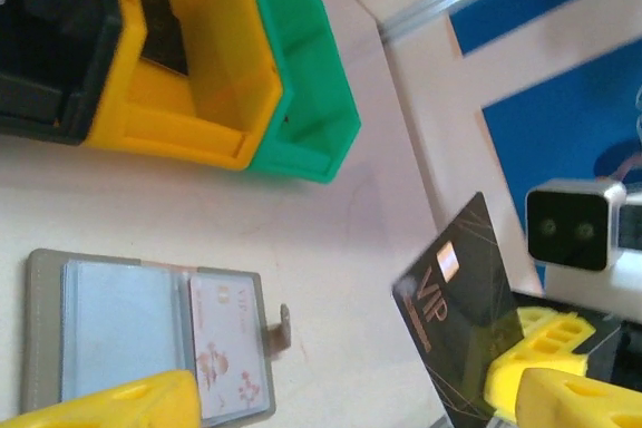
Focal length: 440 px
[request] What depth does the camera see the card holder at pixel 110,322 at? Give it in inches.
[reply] 9.0 inches
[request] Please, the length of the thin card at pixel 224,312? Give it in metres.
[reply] 0.093 metres
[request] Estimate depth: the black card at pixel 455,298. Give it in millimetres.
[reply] 147 millimetres
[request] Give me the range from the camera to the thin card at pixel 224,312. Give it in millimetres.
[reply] 296 millimetres
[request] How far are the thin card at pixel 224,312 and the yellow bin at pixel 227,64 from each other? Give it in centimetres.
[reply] 18.1 centimetres
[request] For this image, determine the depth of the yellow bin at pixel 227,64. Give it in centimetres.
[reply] 32.5 centimetres
